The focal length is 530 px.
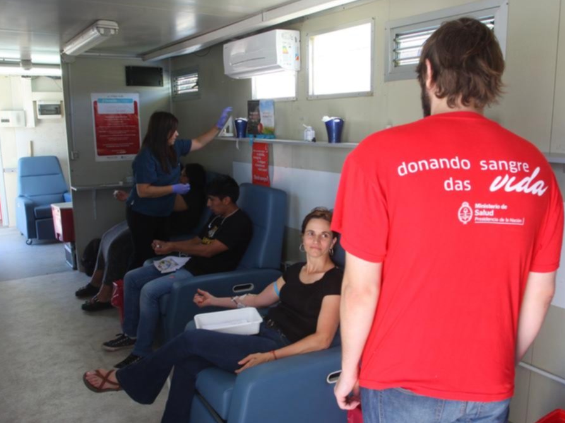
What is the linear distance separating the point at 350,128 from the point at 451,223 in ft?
6.17

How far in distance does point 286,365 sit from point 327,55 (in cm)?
183

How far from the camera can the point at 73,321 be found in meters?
3.73

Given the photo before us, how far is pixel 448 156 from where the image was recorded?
3.36 feet

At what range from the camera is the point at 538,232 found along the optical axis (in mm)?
1125

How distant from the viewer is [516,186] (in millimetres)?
1043

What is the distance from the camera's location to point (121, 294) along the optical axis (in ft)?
11.4

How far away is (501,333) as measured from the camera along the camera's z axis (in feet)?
3.62

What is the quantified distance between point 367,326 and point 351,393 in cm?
23

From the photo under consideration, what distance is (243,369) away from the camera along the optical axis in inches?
75.2

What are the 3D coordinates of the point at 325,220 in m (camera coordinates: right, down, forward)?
(0.18, 0.04, 2.21)

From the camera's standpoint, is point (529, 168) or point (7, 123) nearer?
point (529, 168)

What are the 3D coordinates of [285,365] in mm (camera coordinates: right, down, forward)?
(11, 545, 1876)

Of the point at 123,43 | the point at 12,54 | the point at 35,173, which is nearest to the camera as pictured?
the point at 123,43

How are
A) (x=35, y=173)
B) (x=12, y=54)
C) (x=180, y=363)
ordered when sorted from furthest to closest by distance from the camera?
1. (x=35, y=173)
2. (x=12, y=54)
3. (x=180, y=363)

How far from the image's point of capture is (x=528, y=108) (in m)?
2.00

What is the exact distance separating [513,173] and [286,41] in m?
2.26

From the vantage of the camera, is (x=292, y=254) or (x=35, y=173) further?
(x=35, y=173)

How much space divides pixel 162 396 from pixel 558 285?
1.92 m

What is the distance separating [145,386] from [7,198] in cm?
568

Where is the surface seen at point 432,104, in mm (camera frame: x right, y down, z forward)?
(324, -232, 1142)

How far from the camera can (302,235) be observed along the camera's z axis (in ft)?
7.54

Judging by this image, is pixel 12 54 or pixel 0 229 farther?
pixel 0 229
